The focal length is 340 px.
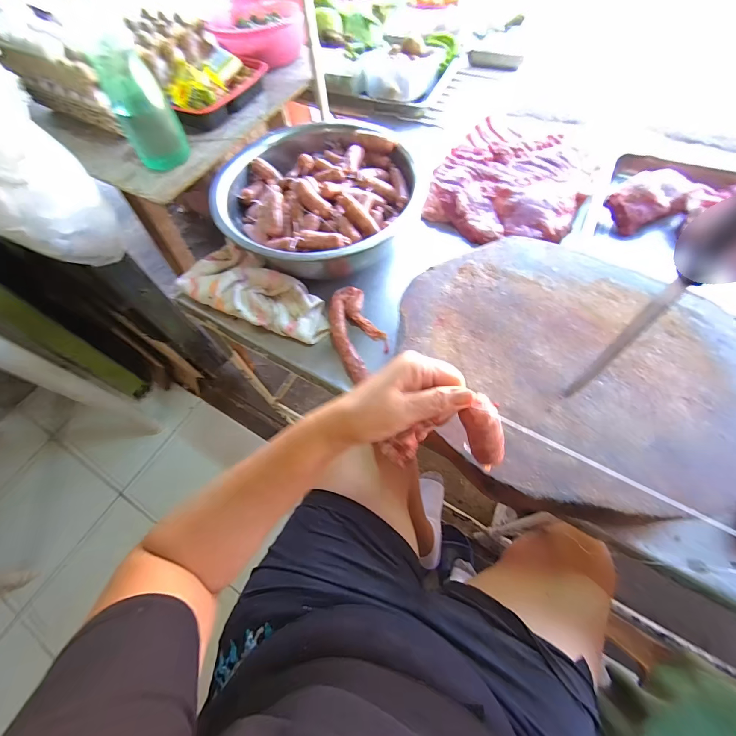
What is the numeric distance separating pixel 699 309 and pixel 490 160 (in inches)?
18.93

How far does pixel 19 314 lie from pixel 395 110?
1.119 m

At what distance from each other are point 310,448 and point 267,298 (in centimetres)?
39.4

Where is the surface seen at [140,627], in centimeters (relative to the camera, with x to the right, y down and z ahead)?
(-15.7, 17.9, 23.6)

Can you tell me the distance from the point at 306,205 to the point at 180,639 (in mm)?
577

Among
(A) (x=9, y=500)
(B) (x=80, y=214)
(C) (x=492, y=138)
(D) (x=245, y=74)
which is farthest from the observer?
(A) (x=9, y=500)

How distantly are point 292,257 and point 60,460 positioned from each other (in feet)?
4.309

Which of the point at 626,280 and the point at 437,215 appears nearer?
the point at 626,280

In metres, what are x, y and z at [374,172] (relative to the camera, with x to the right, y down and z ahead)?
(0.012, -0.365, 0.639)

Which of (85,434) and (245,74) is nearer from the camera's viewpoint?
(245,74)

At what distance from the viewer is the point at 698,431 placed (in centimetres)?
39.4

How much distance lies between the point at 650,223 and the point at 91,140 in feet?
3.614

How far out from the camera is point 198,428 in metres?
1.210

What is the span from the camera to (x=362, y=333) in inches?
23.45

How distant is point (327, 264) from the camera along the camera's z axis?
24.35 inches

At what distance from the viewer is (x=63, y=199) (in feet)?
1.880

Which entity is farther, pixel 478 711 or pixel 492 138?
pixel 492 138

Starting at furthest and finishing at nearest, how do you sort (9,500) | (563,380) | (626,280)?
(9,500) → (626,280) → (563,380)

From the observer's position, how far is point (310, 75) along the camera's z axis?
2.413 ft

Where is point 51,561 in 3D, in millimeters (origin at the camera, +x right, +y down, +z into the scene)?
(-953, 583, 1034)

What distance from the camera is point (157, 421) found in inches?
47.82

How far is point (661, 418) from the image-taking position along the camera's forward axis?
0.407 meters

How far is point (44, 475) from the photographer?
1211 mm
